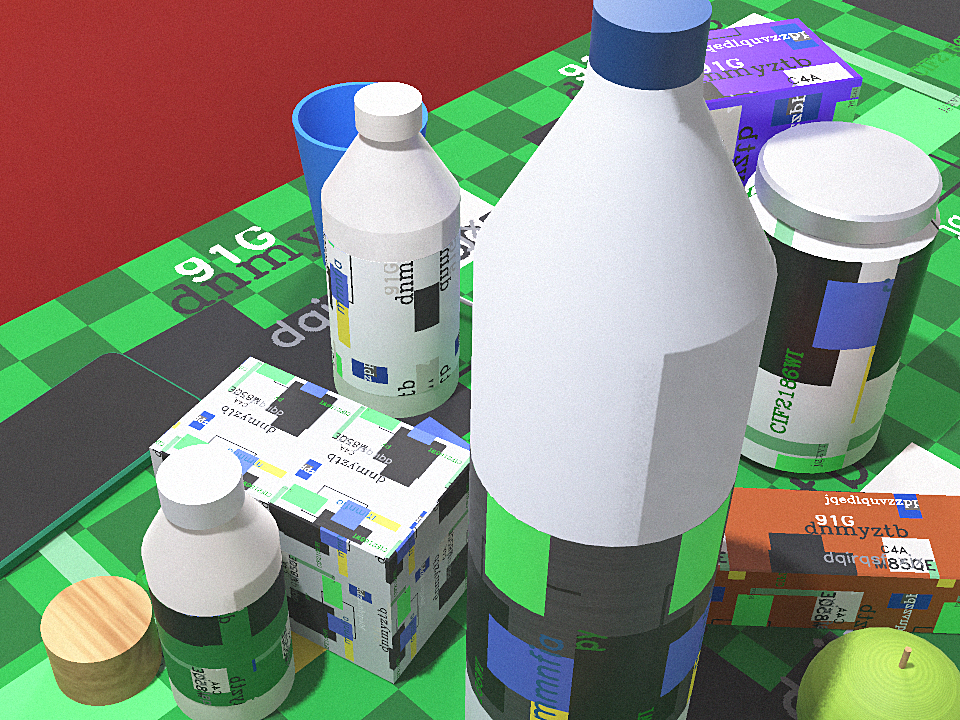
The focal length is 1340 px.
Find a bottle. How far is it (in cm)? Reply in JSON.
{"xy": [393, 260], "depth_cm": 60.8}
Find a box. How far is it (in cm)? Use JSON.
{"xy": [344, 509], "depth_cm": 52.0}
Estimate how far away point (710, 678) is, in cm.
55.7
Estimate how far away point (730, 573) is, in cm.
55.5
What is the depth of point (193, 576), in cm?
47.9
